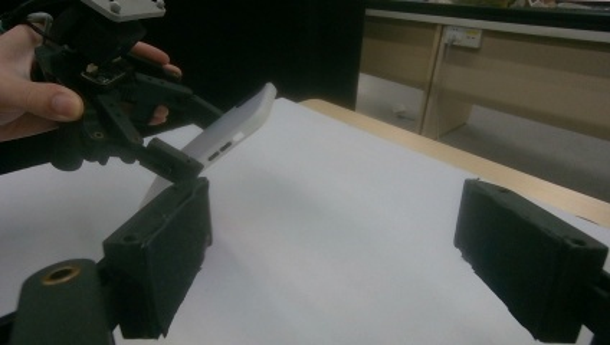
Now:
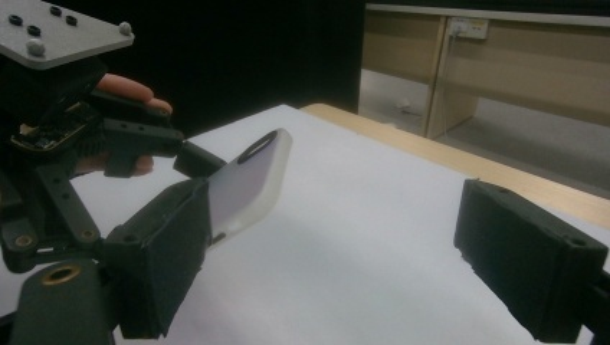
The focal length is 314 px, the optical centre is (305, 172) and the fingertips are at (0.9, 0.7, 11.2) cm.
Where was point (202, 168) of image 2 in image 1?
[205, 118]
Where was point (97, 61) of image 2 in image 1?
[140, 25]
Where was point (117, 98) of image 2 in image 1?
[144, 59]
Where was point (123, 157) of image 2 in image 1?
[145, 105]
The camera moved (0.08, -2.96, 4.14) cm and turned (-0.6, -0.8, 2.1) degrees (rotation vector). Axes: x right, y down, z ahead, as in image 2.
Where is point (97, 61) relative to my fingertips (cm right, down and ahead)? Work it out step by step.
Match in image 1: (140, 25)
Lens distortion: small
Without the rotation = (140, 25) rotated by (0.6, 0.8, -2.1) degrees = (139, 28)
Disparity in x = 139 - 97 = 42 px
Pixels from centre = 139 - 305 = -166 px
Depth = (focal length * move right - pixels from centre * move ahead) / disparity = (314 * 0.08 - (-166) * 4.14) / 42 = (25.12 - (-687.24)) / 42 = 712.36 / 42 = 17.0 cm
Right of the camera: about -11.4 cm
Down from the camera: about -6.1 cm
From the fingertips = (right, down, depth) - fingertips = (-11.4, -6.1, 17.0) - (0.9, 0.7, 11.2) = (-12.3, -6.8, 5.8) cm
Between the fingers? no
